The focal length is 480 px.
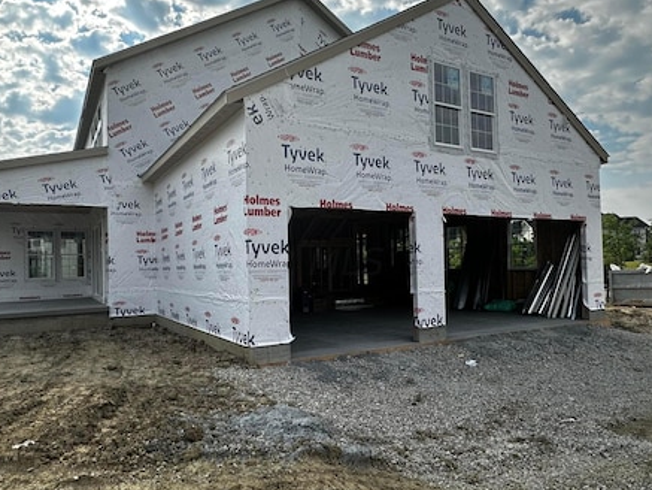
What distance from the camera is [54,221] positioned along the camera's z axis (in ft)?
50.6

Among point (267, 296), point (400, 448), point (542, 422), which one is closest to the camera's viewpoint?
point (400, 448)

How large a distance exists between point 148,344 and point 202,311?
1.52m

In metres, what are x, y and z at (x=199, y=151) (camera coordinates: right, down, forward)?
(-2.44, -1.78, 9.13)

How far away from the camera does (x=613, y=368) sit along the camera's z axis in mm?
8549

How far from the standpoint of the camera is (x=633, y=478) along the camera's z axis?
4.17 meters

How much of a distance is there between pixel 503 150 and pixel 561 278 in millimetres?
4479

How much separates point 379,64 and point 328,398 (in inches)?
241

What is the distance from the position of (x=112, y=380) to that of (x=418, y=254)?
225 inches

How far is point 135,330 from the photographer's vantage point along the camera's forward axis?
11.5m

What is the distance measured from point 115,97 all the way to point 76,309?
5.48m

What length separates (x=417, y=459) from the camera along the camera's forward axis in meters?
4.39

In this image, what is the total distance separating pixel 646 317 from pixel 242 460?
1387 centimetres

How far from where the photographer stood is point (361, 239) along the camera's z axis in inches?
654

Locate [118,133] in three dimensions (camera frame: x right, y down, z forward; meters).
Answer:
(-5.30, -2.82, 12.01)

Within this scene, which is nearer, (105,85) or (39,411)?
(39,411)

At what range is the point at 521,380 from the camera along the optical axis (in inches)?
296

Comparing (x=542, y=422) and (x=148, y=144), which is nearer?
(x=542, y=422)

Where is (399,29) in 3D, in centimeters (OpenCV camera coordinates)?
(135, -406, 942)

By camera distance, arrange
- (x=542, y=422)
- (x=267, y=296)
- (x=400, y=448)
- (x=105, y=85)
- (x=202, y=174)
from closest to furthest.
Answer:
1. (x=400, y=448)
2. (x=542, y=422)
3. (x=267, y=296)
4. (x=202, y=174)
5. (x=105, y=85)

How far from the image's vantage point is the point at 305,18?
14.7 meters

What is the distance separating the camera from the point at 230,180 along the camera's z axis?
7775 millimetres

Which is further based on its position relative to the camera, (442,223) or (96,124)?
(96,124)
